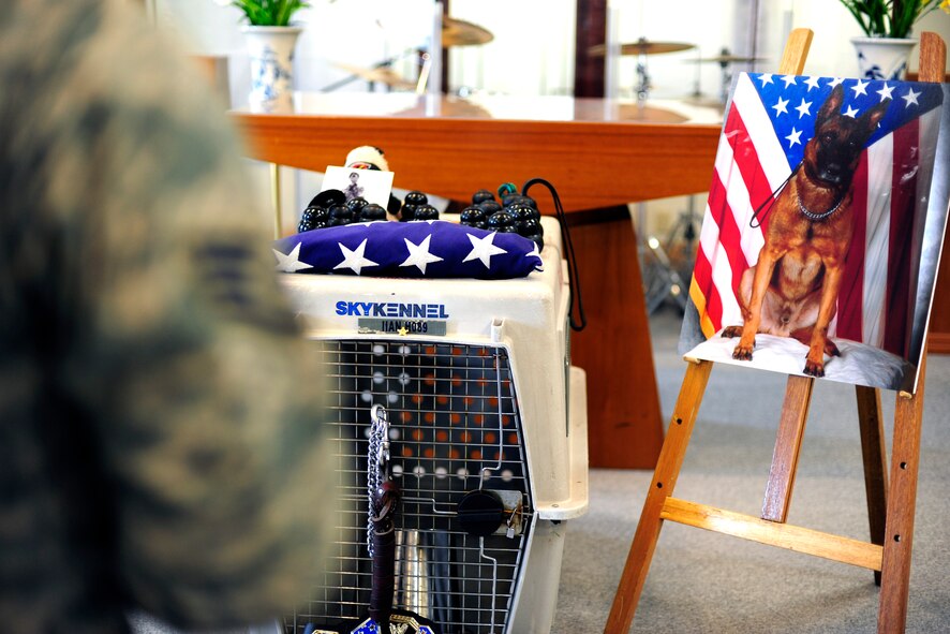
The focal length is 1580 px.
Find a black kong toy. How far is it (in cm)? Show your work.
Pixel: (337, 211)
Edges: (300, 215), (384, 209)
Size in pixels = sqrt((384 - 300)^2 + (215 - 209)^2) = 84 px
Actual size ≈ 14.4 cm
Depth = focal length * actual size / size in pixels = 1580 * 14.4 / 84 = 270.9 cm
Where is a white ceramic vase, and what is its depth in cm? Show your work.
Pixel: (271, 68)
Edges: (271, 27), (271, 112)
Size in pixels = 112 - 27 = 85 px
Actual size ≈ 23.2 cm
Depth = focal length * actual size / size in pixels = 1580 * 23.2 / 85 = 431.2 cm
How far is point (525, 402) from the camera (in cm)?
247.6
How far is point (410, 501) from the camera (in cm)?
250.8
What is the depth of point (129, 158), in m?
1.379
